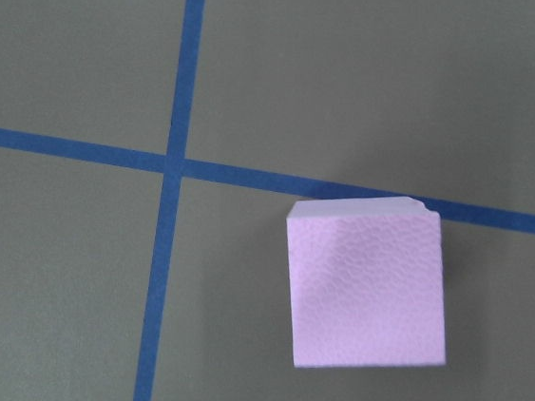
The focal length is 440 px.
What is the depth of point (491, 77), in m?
0.226
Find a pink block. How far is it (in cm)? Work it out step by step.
Location: (364, 254)
Edges: (291, 285), (441, 279)
Size in the image = sqrt((441 - 291)^2 + (285 - 279)^2) = 150 px
True size: about 5.8 cm
Depth = focal length * true size / size in the image = 440 * 5.8 / 150 = 17.0 cm
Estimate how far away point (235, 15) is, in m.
0.232
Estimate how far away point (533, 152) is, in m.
0.227
